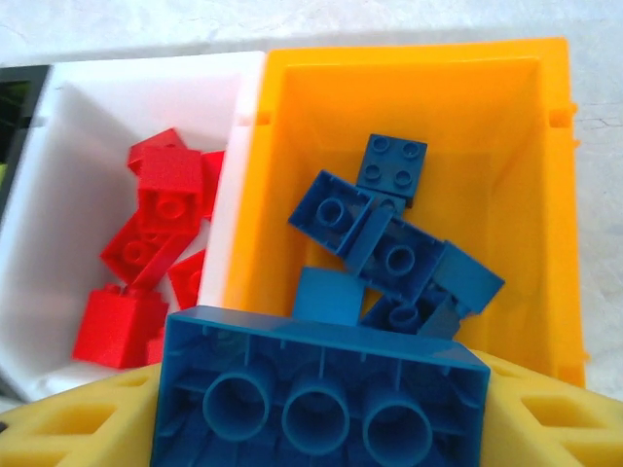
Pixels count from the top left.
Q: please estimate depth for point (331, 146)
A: 22.5 cm.
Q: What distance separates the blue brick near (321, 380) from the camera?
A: 7.6 cm.
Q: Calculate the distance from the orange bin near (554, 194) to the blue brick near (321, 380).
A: 10.7 cm.
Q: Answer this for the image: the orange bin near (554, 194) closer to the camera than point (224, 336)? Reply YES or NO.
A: NO.
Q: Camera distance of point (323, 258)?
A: 21.7 cm.
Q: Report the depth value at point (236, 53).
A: 17.5 cm.
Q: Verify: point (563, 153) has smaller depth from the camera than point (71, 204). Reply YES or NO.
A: YES.
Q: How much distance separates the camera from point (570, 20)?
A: 22.3 cm.
